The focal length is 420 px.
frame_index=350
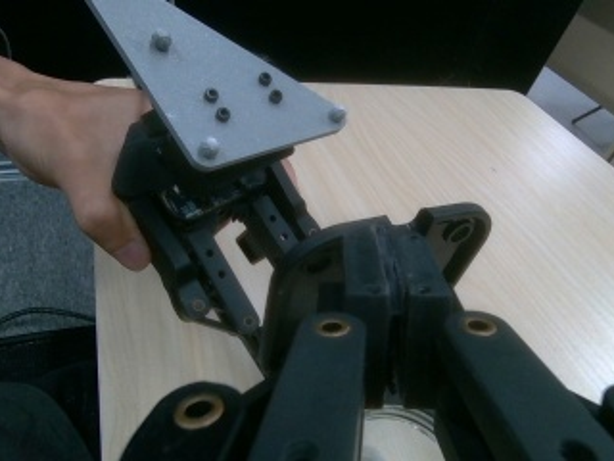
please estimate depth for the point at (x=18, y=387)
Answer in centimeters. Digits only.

30.3

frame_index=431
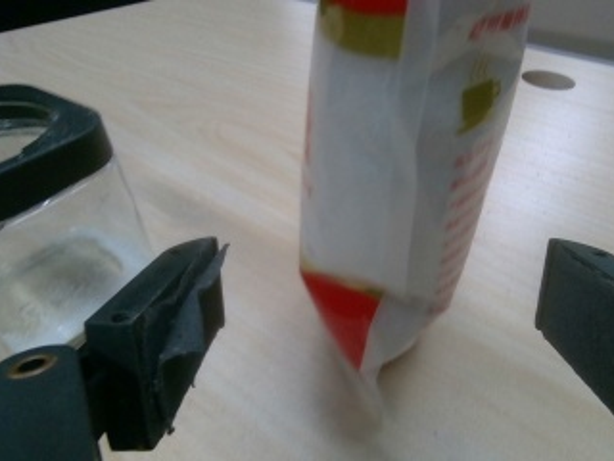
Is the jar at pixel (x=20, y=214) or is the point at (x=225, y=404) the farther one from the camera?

point at (x=225, y=404)

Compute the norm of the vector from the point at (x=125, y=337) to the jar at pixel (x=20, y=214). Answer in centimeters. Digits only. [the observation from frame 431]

10.2

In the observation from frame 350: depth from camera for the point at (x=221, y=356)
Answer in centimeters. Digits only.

25.0

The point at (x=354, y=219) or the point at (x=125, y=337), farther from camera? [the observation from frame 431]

point at (x=354, y=219)

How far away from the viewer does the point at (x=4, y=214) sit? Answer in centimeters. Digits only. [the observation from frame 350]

113.4

